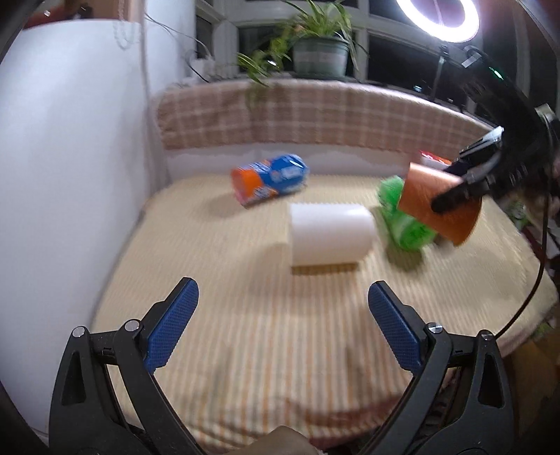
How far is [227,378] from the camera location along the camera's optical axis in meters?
0.15

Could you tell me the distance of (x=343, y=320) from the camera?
19.7cm

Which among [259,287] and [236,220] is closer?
[259,287]

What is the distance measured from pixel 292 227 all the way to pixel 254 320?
101 millimetres

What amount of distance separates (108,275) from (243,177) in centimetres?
28.3

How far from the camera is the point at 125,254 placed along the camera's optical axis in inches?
10.38

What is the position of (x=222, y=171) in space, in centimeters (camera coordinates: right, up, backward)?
(-13.0, 11.4, -46.2)

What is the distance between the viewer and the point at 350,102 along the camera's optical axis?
360 mm

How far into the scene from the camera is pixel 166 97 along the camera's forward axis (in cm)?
34.8

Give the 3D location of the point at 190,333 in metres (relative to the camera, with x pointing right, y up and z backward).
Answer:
(-0.091, -0.112, -0.183)

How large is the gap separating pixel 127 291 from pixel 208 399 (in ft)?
0.56

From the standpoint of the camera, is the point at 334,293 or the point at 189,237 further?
the point at 189,237

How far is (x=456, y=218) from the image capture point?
15.2cm

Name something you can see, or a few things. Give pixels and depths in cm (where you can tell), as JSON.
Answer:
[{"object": "checked backrest", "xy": [298, 116], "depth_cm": 38.3}, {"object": "white cup", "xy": [329, 235], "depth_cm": 21.7}, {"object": "green can", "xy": [403, 217]}]

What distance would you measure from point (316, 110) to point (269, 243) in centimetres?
27.4

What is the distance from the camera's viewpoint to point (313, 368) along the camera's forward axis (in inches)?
6.24

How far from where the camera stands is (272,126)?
39.8 cm

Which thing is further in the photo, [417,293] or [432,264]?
[432,264]
